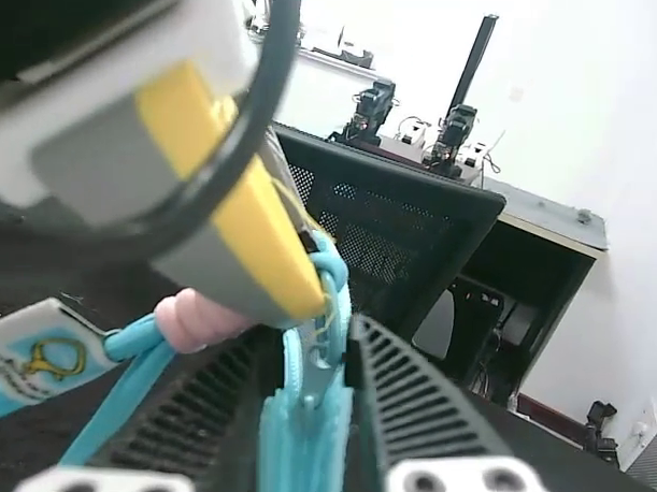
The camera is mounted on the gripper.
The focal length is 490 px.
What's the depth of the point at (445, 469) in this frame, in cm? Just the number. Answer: 7.7
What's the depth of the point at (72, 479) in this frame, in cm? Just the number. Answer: 7.4
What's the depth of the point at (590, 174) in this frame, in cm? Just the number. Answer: 156.2
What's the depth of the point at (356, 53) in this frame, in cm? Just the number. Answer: 191.3
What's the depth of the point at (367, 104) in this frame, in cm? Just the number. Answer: 119.0
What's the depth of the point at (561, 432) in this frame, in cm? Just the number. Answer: 149.5
